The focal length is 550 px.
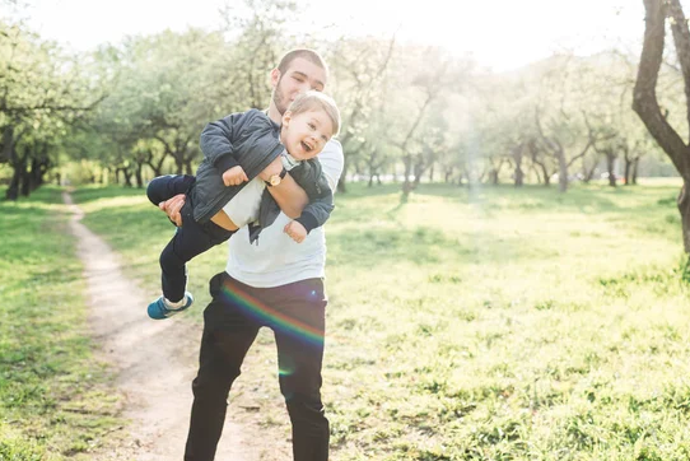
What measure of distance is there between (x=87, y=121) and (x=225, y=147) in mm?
23579

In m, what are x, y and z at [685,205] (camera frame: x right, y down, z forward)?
(6.10, -0.45, 9.97)

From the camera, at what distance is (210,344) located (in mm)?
3235

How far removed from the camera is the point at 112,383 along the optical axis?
18.7 ft

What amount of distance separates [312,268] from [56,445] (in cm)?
282

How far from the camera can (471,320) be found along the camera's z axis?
7759 mm

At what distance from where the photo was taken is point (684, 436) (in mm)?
3980

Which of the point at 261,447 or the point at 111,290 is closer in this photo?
the point at 261,447

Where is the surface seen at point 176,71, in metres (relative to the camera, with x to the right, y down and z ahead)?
(-10.06, -9.45, 32.27)

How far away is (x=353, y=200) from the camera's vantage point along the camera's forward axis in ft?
118

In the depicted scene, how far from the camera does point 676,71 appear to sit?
26.4 metres

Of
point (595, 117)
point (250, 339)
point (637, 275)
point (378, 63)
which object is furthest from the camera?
point (595, 117)

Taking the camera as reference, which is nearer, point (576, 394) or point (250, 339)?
point (250, 339)

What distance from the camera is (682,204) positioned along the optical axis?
33.0ft

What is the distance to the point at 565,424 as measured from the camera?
4393 mm

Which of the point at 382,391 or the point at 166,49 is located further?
the point at 166,49

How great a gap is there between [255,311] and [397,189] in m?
53.4

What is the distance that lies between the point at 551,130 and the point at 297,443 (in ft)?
164

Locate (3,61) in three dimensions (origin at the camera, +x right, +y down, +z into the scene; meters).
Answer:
(-9.55, -4.71, 14.98)

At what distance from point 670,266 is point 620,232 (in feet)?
26.8

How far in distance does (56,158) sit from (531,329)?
160ft

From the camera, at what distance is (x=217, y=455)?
4.24 metres

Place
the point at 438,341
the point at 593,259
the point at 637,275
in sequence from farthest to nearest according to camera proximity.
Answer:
the point at 593,259
the point at 637,275
the point at 438,341
